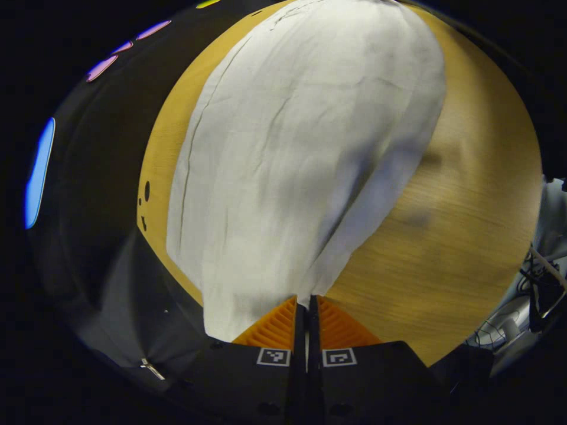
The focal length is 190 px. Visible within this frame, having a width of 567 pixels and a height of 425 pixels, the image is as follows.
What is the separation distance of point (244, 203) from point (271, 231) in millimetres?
41

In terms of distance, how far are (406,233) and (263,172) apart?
0.119 m

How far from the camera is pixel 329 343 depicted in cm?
6.9

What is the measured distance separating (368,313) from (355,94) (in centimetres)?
18.3

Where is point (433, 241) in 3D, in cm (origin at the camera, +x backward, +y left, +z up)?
(-8.8, -9.1, -2.0)

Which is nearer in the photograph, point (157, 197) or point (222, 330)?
point (222, 330)

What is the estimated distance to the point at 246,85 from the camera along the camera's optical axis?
0.590 feet

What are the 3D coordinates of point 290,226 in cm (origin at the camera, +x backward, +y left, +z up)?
(-13.7, -0.5, -1.1)

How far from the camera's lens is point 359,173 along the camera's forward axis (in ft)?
0.350

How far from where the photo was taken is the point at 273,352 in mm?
60

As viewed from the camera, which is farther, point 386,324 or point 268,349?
point 386,324

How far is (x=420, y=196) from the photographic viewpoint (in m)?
0.089

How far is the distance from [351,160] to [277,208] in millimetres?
68

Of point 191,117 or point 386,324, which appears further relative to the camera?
point 191,117

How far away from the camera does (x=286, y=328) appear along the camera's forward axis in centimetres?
8.8

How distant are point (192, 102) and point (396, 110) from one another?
0.343 metres

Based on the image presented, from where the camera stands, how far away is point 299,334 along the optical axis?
0.081 meters

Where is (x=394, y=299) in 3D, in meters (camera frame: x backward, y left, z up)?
(-0.101, -0.074, -0.069)

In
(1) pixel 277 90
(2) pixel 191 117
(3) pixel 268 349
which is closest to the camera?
(3) pixel 268 349

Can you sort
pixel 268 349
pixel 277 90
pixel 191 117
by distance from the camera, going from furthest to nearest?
1. pixel 191 117
2. pixel 277 90
3. pixel 268 349

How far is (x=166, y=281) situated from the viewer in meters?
0.474

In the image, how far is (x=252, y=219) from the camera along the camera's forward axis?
0.160 metres

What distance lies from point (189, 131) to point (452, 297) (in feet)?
1.218
